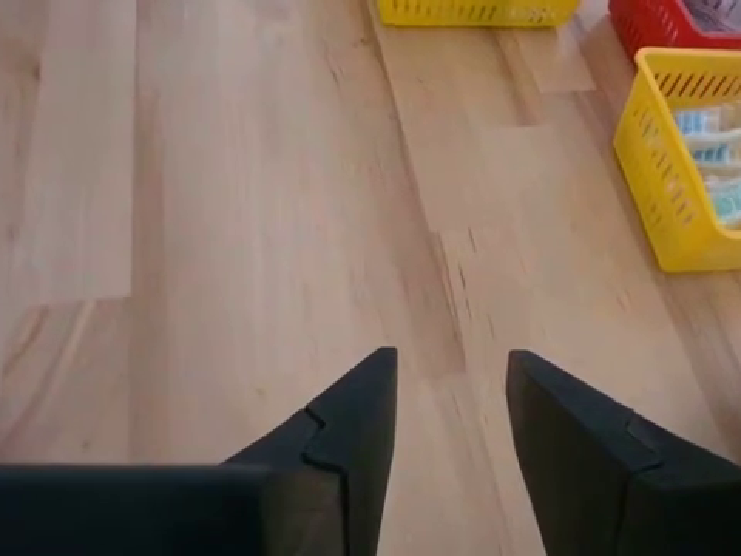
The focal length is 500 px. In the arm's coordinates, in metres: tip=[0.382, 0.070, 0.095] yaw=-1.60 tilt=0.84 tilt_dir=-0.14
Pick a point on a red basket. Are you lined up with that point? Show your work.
Red basket: pixel (658, 25)
Going straight down, the gripper lands at: (407, 447)
Gap right in the picture ≈ 0.148 m
Gap up in the picture ≈ 0.242 m
Picture right, in the arm's axes = (cos(yaw), sin(yaw)) = (cos(-1.60), sin(-1.60)) = (-0.029, -1.000)
Picture up, in the arm's axes = (-sin(yaw), cos(yaw)) = (1.000, -0.029)
Move = gap right × picture right + gap up × picture up = 0.148 × (-0.029, -1.000) + 0.242 × (1.000, -0.029) = (0.238, -0.155) m
New position = tip + move = (0.382, 0.070) + (0.238, -0.155) = (0.620, -0.085) m
Length of the move = √(0.238² + (-0.155)²) = 0.284 m
Lined up (within 0.02 m)? 0.284 ≥ 0.02, so no
